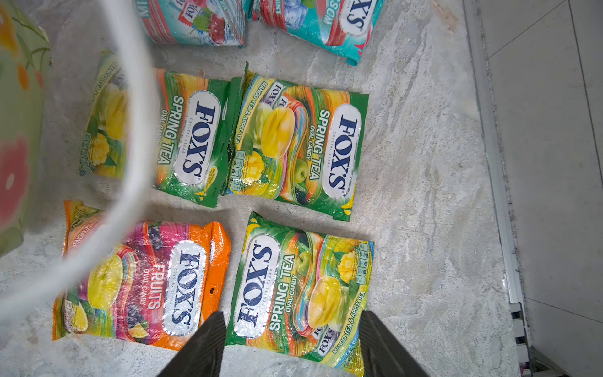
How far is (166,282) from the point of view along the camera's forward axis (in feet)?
0.720

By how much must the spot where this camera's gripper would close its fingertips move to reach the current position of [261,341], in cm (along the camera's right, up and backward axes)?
(-2.8, -8.2, -12.4)

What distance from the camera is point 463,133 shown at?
0.264 m

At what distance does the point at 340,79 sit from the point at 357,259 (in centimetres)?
20.5

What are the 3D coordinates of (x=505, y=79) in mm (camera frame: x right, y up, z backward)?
(303, 164, -299)

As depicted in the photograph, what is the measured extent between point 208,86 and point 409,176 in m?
0.256

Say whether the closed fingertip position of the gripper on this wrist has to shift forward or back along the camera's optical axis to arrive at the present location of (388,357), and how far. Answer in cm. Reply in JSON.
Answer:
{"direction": "back", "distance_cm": 3.0}

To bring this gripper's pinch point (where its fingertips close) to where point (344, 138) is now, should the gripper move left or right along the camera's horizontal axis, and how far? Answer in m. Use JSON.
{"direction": "right", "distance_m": 0.062}

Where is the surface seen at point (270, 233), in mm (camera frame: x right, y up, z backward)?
(-22, -30, -224)

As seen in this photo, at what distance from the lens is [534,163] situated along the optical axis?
0.276 metres

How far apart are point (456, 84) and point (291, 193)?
24.8 cm

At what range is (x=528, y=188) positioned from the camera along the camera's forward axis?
0.934 feet

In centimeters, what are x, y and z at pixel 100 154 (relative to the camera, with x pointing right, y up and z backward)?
(-19.5, 4.7, -21.8)

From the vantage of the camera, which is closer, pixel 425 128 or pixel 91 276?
pixel 91 276

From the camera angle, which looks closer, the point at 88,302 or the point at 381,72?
the point at 88,302

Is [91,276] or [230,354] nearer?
[91,276]

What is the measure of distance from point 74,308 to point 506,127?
1.859ft

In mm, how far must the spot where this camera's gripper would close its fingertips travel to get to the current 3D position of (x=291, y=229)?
138

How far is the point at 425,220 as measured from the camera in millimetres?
258

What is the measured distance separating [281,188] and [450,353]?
27.3 centimetres

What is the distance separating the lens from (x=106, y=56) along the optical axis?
0.224 meters

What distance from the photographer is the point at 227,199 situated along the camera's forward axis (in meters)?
0.252

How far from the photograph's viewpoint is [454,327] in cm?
25.4

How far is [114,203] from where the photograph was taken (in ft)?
0.805

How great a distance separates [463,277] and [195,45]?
41.0 centimetres
